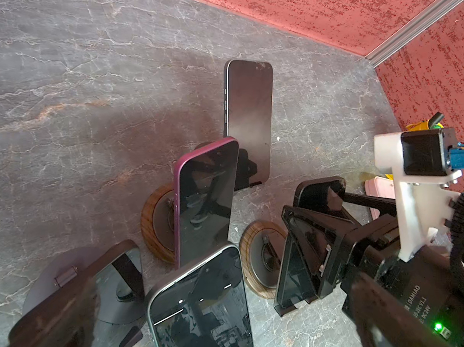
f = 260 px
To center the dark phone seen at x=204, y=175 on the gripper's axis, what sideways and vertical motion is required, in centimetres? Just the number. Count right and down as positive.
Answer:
[-1.6, 3.6]
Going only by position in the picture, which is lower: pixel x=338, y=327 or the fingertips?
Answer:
pixel x=338, y=327
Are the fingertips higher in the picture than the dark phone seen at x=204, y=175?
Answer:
no
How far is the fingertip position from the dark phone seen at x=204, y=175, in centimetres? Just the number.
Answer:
13.5
